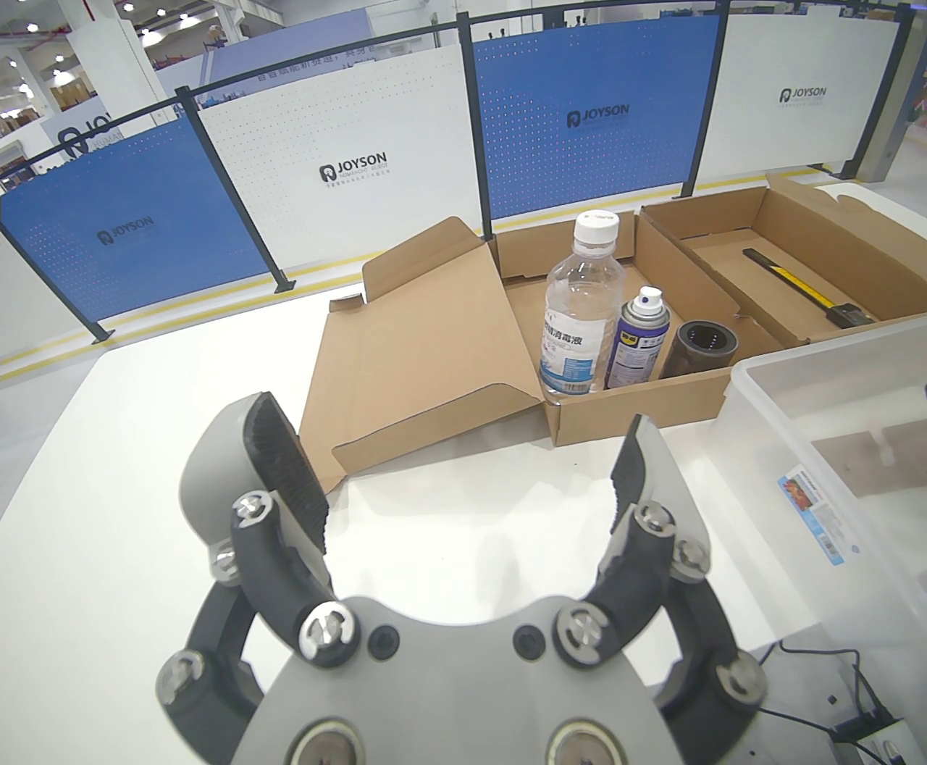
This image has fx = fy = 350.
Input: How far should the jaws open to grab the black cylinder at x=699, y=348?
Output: Around 5.6 centimeters across.
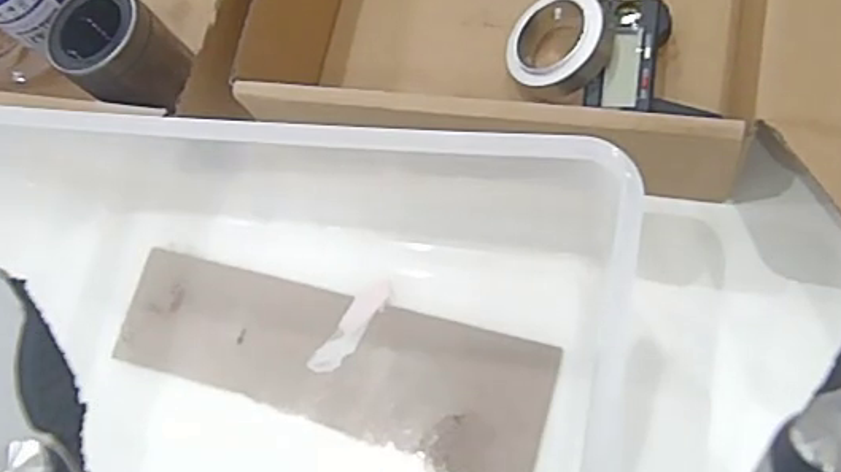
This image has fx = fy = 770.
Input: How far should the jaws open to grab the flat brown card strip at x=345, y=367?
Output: Around 5.8 centimeters across.
